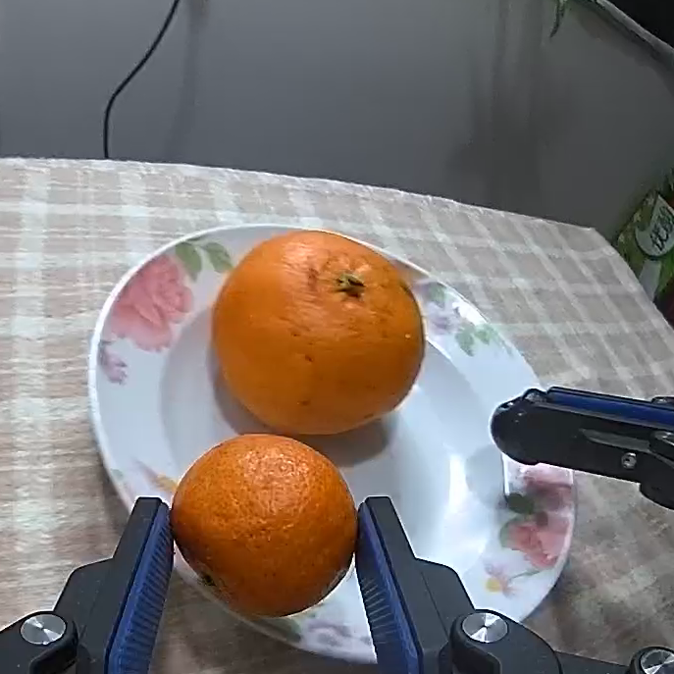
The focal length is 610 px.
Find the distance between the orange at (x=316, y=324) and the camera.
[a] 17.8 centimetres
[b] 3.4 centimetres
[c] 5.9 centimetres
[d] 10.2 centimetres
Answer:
[a]
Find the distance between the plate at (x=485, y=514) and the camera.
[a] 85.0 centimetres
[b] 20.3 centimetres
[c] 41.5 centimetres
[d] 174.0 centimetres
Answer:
[b]
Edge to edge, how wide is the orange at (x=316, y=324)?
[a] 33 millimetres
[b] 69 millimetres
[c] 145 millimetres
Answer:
[b]
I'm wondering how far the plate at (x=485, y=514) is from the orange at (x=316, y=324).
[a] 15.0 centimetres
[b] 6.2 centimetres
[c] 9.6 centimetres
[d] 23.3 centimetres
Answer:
[c]
